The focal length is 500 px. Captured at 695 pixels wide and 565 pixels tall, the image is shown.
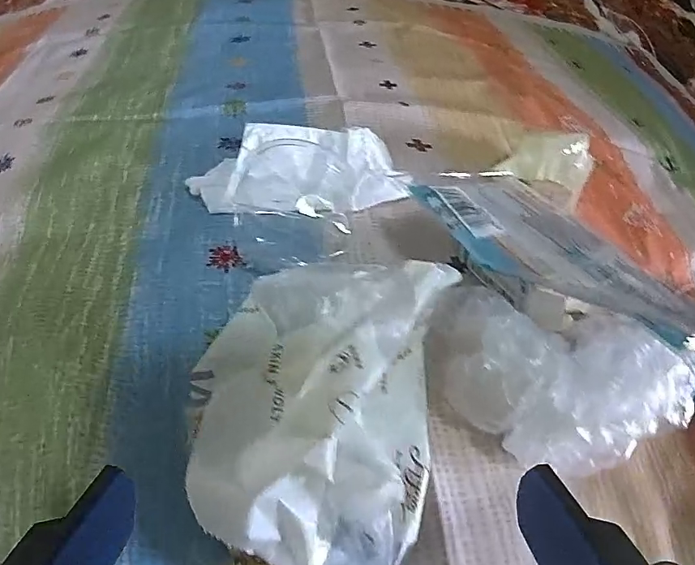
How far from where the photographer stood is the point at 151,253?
0.919ft

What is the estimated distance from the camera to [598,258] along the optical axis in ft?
0.805

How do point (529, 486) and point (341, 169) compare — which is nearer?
point (529, 486)

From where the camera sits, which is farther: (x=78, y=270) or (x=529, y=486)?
(x=78, y=270)

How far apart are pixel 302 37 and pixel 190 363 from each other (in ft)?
1.418

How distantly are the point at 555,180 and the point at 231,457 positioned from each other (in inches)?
11.23

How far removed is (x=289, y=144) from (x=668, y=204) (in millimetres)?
363

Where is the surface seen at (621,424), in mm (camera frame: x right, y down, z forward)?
(112, 54, 175)

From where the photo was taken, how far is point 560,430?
0.598 feet

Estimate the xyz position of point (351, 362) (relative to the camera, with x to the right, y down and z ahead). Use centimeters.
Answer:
(0.1, 2.5, 15.4)

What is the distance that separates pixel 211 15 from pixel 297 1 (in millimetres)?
126

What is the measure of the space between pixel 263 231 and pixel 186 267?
54 millimetres

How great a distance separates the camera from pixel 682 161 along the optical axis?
1.621ft

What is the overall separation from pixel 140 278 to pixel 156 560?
0.157m

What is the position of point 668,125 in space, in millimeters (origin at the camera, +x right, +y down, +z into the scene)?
(446, -231, 567)

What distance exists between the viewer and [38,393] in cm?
20.9

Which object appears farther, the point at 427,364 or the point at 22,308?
the point at 22,308

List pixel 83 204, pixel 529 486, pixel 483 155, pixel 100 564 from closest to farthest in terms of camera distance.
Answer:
pixel 100 564
pixel 529 486
pixel 83 204
pixel 483 155

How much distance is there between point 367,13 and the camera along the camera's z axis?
604mm

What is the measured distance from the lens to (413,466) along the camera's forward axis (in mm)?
184

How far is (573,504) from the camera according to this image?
89mm

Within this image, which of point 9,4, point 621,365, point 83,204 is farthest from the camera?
point 9,4

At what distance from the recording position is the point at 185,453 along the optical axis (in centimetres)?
20.3
